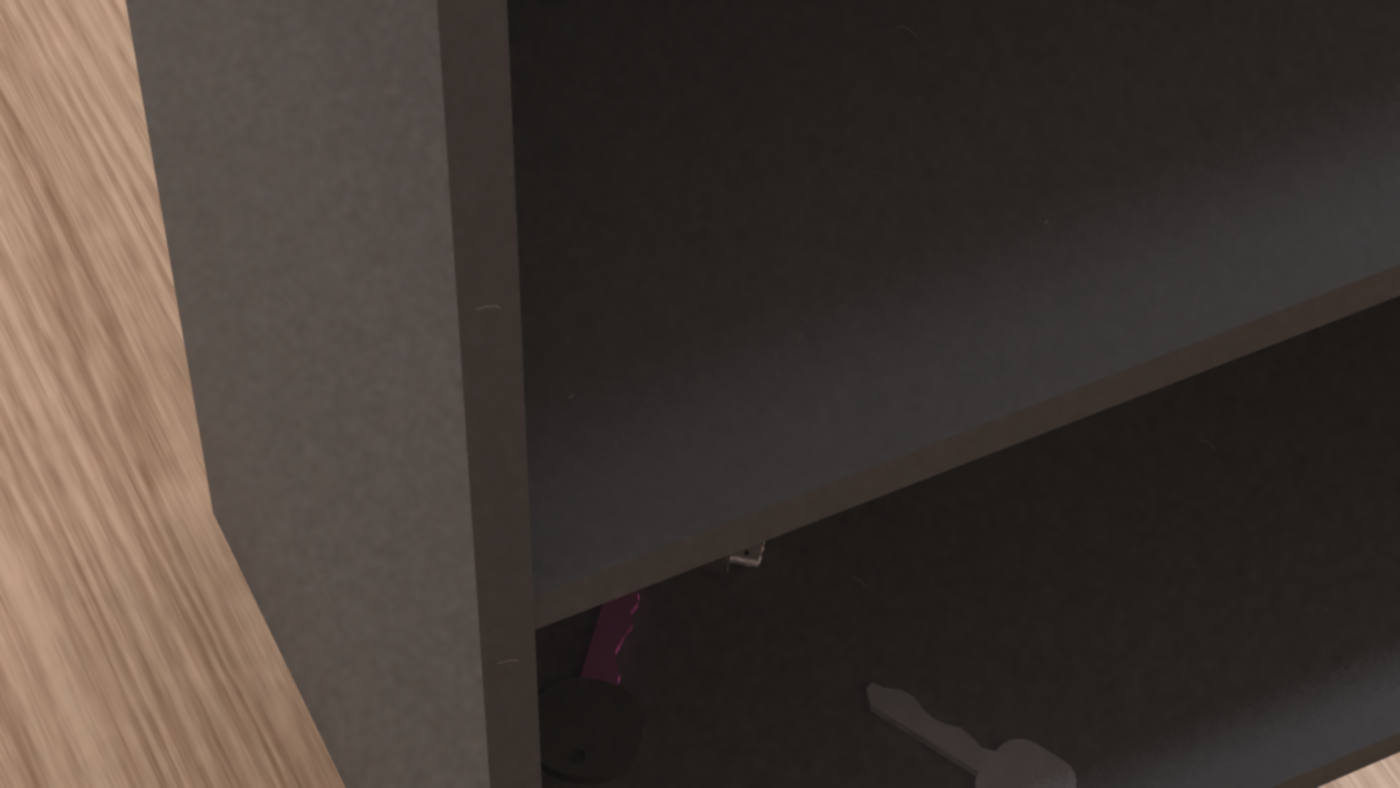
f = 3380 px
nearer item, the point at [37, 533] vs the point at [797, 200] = point at [797, 200]
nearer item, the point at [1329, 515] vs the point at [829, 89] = point at [829, 89]
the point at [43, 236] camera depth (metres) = 0.840
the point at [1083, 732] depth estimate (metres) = 0.744
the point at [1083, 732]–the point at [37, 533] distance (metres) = 0.245
